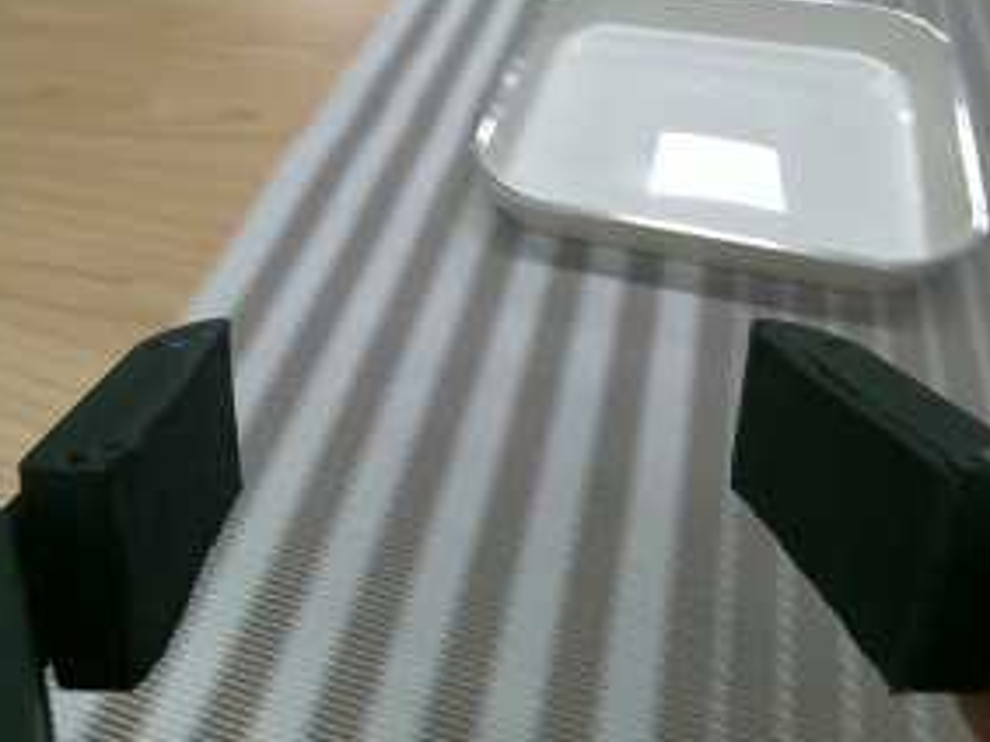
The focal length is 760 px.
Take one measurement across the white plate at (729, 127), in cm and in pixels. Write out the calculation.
True span ~ 15.5 cm
Opposite edges: (507, 84), (978, 168)
Span in pixels = sqrt((978 - 507)**2 + (168 - 84)**2) = 478 px
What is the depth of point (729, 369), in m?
0.211
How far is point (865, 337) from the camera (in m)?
0.215
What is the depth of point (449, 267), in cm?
24.3
